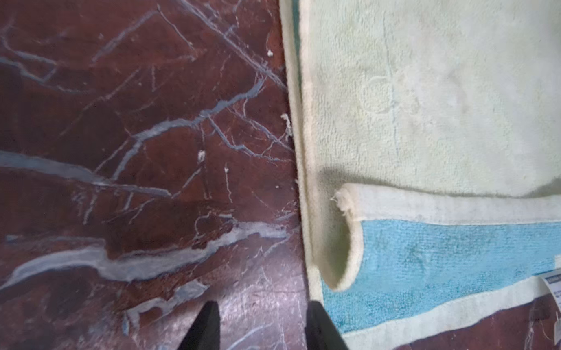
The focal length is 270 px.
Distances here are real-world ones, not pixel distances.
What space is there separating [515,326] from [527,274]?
1.43 inches

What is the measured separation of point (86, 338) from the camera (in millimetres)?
110

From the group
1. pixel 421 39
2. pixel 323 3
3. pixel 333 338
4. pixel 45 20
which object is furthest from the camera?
pixel 421 39

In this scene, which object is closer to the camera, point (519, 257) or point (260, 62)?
point (260, 62)

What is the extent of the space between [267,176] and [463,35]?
0.522 ft

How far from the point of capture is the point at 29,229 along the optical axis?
101mm

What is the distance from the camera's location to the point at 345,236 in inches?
5.44

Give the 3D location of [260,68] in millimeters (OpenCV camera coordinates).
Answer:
(-10, -49, 133)

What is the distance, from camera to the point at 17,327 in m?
0.101

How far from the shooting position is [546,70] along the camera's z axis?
0.217 metres

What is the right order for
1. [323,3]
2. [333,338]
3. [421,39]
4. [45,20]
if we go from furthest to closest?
[421,39] → [323,3] → [45,20] → [333,338]

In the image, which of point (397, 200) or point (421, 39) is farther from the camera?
point (421, 39)

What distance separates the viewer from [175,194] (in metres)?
0.121

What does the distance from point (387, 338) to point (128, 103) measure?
17.9 centimetres

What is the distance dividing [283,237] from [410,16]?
14.3 centimetres

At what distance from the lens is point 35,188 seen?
0.101m

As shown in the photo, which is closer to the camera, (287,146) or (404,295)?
(287,146)

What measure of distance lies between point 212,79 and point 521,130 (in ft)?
0.721

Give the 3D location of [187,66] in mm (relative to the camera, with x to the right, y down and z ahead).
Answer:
(-43, -46, 120)

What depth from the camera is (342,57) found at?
0.147m

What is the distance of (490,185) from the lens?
0.191 meters

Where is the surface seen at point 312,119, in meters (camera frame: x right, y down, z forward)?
(0.016, -0.027, 0.140)

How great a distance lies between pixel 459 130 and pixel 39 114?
22.3 cm
